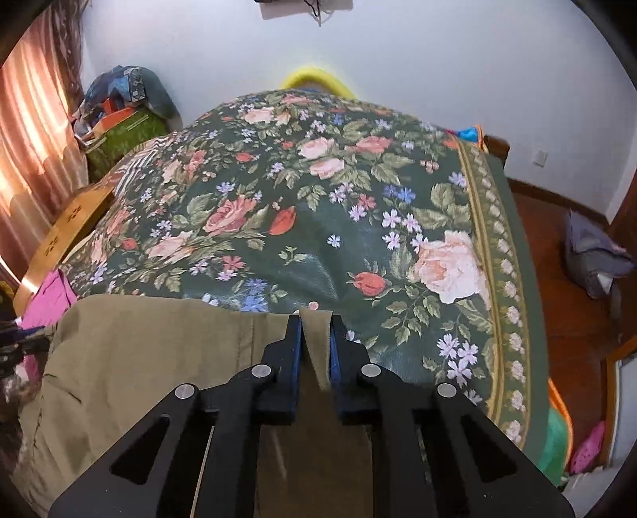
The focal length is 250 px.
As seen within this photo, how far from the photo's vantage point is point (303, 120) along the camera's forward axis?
36.6 cm

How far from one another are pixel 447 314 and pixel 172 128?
1827mm

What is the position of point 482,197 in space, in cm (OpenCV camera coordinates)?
(17.9, -7.0, 20.5)

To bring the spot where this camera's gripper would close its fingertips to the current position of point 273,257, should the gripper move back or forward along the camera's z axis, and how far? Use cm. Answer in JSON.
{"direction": "forward", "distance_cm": 5.4}

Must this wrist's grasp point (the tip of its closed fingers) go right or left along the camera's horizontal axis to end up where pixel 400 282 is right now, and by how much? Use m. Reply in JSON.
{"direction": "right", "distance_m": 0.061}

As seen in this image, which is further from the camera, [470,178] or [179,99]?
[179,99]

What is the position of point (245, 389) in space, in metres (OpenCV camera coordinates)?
(-0.020, 0.039, 0.068)

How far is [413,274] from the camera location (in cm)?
16.5

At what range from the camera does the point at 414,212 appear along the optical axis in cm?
20.0

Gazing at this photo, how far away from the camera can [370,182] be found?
22.8 cm

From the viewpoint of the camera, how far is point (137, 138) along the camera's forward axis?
1056 millimetres

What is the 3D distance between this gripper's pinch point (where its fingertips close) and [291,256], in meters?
0.070

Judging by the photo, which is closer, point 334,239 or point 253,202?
point 334,239

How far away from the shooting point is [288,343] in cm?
9.5

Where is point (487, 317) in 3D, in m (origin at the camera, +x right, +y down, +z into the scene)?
(0.126, 0.037, 0.139)

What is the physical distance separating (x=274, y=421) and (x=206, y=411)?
0.069 feet

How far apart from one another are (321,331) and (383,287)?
6.9 cm

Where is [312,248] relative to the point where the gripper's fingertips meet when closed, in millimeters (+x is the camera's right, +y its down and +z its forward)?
(0, -48, 58)

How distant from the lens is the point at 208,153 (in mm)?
346

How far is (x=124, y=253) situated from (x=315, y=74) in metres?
1.180

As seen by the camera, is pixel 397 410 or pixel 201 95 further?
pixel 201 95

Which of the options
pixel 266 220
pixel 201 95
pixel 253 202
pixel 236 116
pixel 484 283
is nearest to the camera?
pixel 484 283

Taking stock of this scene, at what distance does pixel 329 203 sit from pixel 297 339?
0.150 meters

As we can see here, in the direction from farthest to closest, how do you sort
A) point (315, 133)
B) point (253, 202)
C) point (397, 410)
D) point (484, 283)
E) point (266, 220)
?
point (315, 133) > point (253, 202) > point (266, 220) > point (484, 283) > point (397, 410)

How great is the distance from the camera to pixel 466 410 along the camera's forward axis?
0.174 ft

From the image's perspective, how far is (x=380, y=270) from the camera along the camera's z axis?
0.560 feet

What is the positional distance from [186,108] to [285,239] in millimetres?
1645
